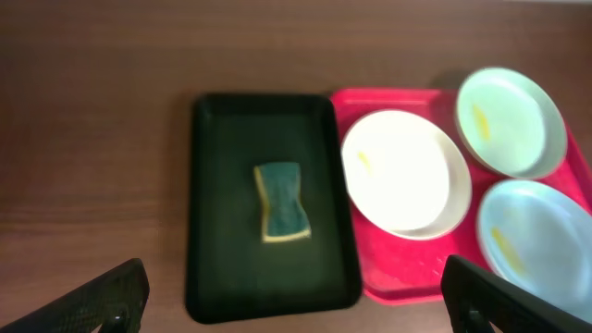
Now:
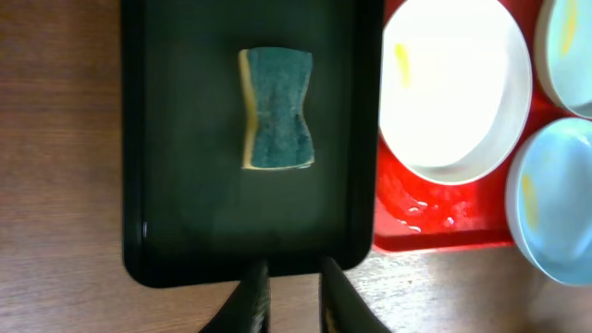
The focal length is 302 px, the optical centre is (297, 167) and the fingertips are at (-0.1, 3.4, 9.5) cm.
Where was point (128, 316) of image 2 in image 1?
out of view
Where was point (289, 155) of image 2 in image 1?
[292, 226]
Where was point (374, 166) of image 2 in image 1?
[351, 228]
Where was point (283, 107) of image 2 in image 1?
[283, 195]
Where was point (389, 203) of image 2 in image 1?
[380, 263]
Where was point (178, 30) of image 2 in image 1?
[219, 161]
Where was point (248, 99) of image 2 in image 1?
[261, 194]
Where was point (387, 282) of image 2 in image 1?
out of view
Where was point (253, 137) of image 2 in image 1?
[267, 218]
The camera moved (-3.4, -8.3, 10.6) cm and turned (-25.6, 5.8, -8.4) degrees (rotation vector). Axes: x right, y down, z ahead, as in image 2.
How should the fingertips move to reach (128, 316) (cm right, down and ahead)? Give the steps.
Same point in image 1: out of view, so can't triangulate
Depth ≈ 23.7 cm
Right of the camera ≈ -13.5 cm
Down from the camera ≈ 11.9 cm
Offset = (right, down, depth) - fingertips = (-13.5, 11.9, 23.7) - (-0.1, 3.4, 9.5) = (-13.4, 8.5, 14.2) cm
Between the fingers? no
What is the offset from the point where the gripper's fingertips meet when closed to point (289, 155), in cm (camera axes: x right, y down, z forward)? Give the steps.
Same point in image 1: (292, 226)
Lens distortion: small
With the camera's turn undone = (292, 226) rotated by (25.6, -5.8, 8.4) degrees = (262, 85)
Parallax in y = 85 - 155 = -70 px
Pixels from centre = 85 - 167 = -82 px
Depth = (focal length * move down - pixels from centre * move ahead) / parallax = (302 * (-8.3) - (-82) * 10.6) / (-70) = (-2506.6 - (-869.2)) / (-70) = -1637.4 / (-70) = 23.4 cm
Right of the camera = (x - centre x) * depth / focal length = (289 - 297) * 23.4 / 302 = -0.6 cm
Down from the camera = (y - centre y) * depth / focal length = (155 - 167) * 23.4 / 302 = -0.9 cm
Offset = (right, down, depth) - fingertips = (-0.6, -0.9, 23.4) - (-0.1, 3.4, 9.5) = (-0.5, -4.3, 13.9) cm
Between the fingers? no
